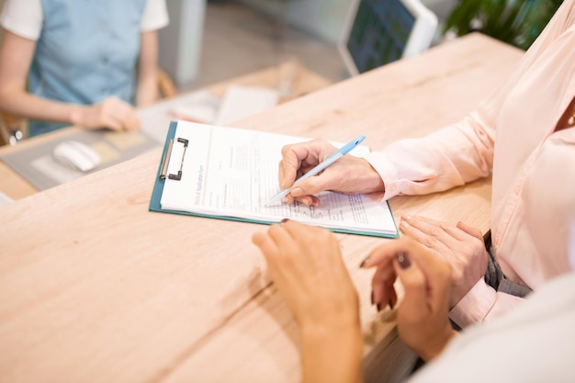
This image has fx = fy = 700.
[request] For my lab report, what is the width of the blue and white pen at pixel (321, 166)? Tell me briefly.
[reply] Probably around 0.008 m.
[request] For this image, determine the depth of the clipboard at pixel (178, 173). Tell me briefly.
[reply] Looks like 0.776 m.
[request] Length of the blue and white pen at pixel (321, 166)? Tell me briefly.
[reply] Roughly 0.137 m at its longest.
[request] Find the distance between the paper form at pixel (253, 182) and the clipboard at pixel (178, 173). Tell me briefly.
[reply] About 0.085 m, straight-line.
